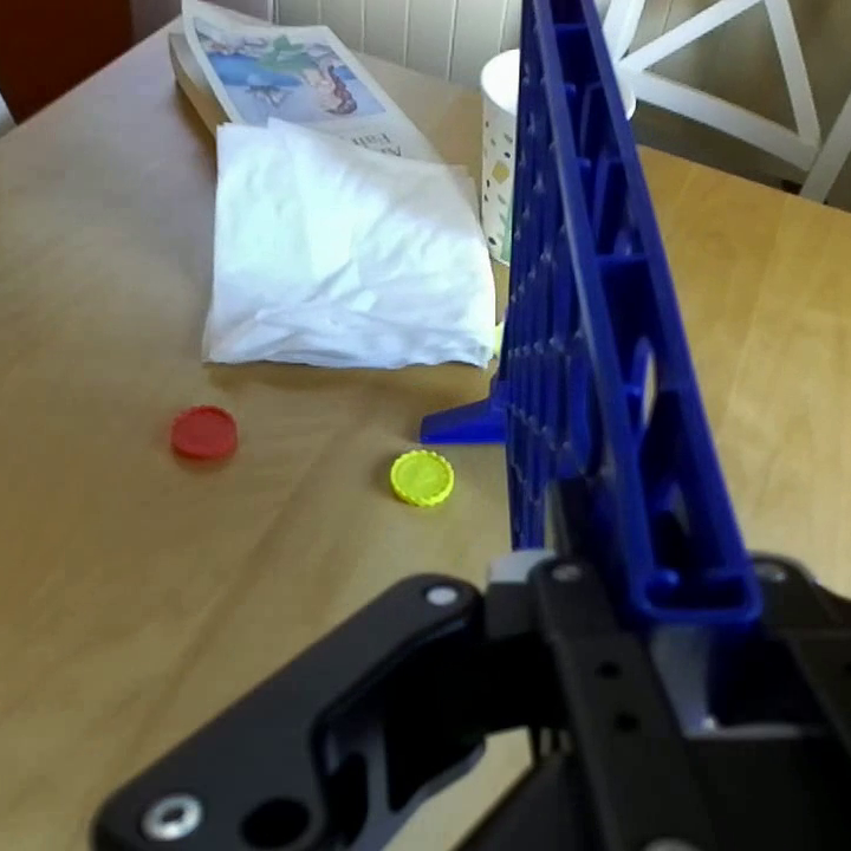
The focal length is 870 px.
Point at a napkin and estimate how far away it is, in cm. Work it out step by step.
Position in the image: (353, 273)
Edge pixels: (214, 240), (486, 250)
Apparent size = √((486 - 214)² + (250 - 240)²) = 272 px
True size ≈ 16.5 cm
Distance = focal length · true size / apparent size = 870 · 16.5 / 272 = 52.8 cm
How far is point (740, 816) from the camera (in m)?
0.084
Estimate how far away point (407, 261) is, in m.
0.537
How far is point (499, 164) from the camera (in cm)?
50.9
